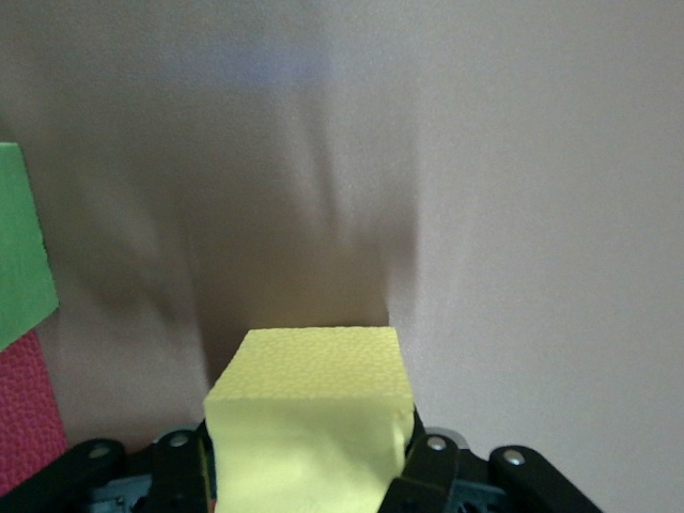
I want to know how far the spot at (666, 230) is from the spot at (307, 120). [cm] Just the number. 15.7
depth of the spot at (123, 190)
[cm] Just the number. 14.5
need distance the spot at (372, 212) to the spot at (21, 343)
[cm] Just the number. 13.9
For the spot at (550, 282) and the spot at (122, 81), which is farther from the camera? spot at (550, 282)
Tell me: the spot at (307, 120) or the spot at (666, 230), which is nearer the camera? spot at (307, 120)
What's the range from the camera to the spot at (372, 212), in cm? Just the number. 15.7
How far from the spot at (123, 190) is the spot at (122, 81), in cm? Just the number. 3.6
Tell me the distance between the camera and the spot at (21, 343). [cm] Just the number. 15.2
